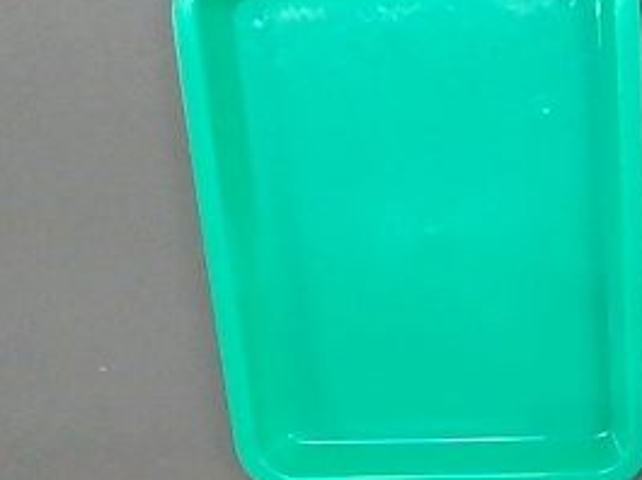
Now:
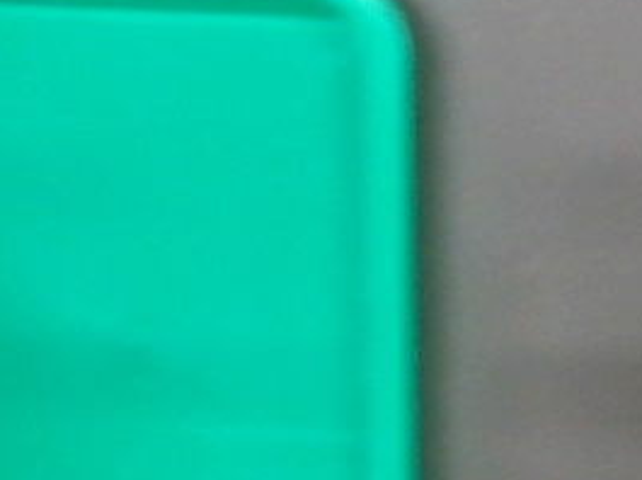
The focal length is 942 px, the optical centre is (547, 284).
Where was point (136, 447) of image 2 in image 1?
[433, 314]
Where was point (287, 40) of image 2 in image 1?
out of view
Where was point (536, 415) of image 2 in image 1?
out of view
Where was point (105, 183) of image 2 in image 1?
[412, 113]
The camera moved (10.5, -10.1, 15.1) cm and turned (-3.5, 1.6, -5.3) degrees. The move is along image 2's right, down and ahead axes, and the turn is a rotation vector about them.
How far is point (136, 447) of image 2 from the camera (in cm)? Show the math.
Same point in image 1: (433, 314)
Lens distortion: small
Corrected for the turn = (433, 314) rotated by (3.5, -1.6, 5.3) degrees = (407, 245)
Disparity in x = 407 - 136 = 271 px
Pixels from centre = 407 - 547 = -140 px
Depth = (focal length · move right - pixels from centre · move ahead) / disparity = (942 · 10.5 - (-140) · 15.1) / 271 = (9891 - (-2114)) / 271 = 12005 / 271 = 44.3 cm
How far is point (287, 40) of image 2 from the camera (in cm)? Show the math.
Same point in image 1: out of view, so can't triangulate
Estimated depth ≈ 37.6 cm
